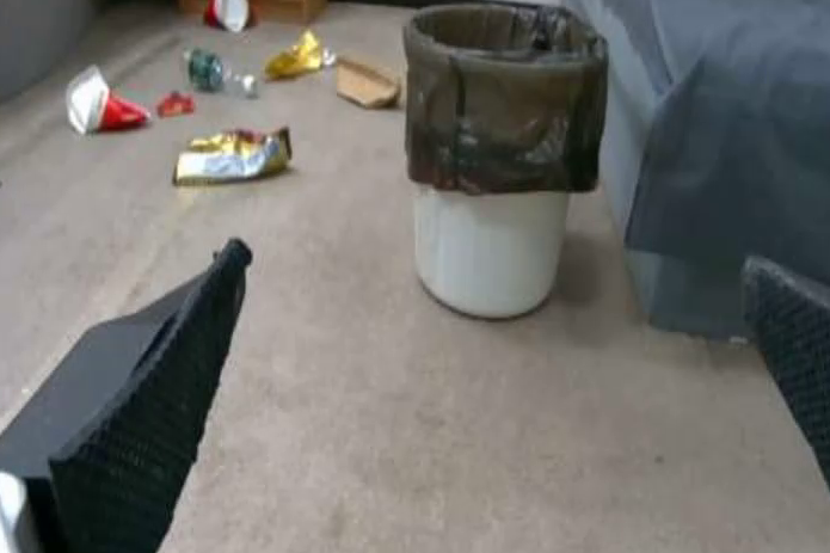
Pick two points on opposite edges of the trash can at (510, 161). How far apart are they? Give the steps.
Physical span ~ 22.8 cm
Endpoints: (407, 161), (597, 161)
Span in pixels = 597 - 407 = 190 px
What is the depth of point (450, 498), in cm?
54.2
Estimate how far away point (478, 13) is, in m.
0.801
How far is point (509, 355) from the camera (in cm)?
70.3
